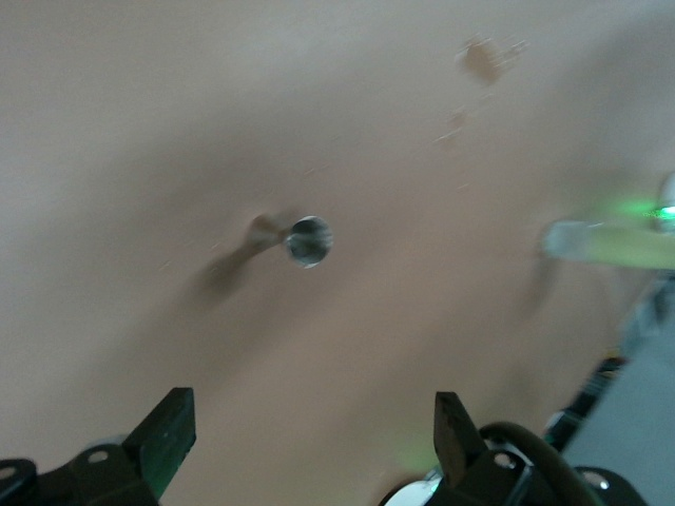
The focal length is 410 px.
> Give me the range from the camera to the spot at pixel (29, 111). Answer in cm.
36.1 cm from the camera.
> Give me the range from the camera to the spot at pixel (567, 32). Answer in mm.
I'd estimate 739 mm.
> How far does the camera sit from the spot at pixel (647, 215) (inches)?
Approximately 39.5 in.
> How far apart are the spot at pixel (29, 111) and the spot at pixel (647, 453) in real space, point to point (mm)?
Approximately 1766 mm.
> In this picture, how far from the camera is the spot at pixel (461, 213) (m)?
0.665 m.
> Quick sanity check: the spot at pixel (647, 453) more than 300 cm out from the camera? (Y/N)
N
